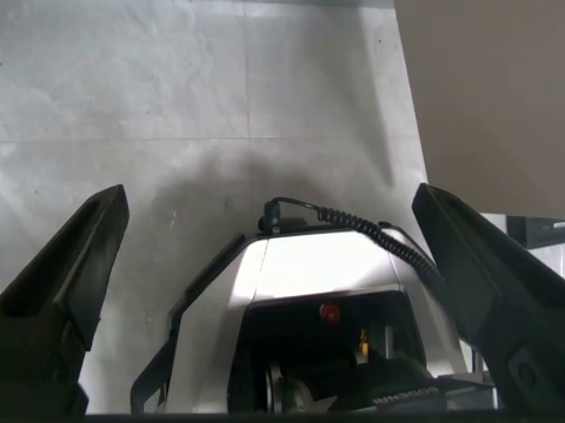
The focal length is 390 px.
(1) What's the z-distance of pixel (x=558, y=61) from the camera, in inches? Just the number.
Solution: 19.5
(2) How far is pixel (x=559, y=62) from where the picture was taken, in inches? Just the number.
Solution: 19.5
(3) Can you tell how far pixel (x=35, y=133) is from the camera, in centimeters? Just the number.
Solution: 63.8
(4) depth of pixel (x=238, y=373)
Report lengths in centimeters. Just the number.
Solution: 51.2
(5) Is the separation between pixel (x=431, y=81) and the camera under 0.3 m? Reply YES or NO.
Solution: NO
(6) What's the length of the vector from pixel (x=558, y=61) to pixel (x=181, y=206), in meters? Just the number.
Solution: 0.599
